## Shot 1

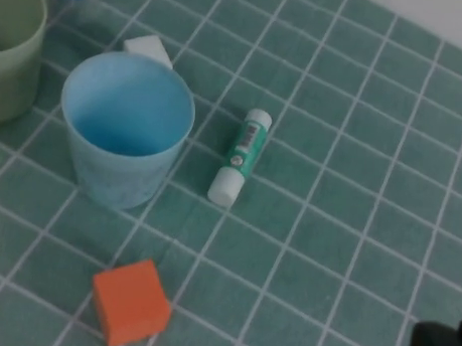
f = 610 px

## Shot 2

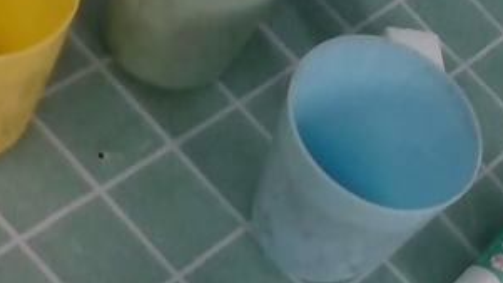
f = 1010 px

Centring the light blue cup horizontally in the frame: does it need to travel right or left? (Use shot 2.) Left.
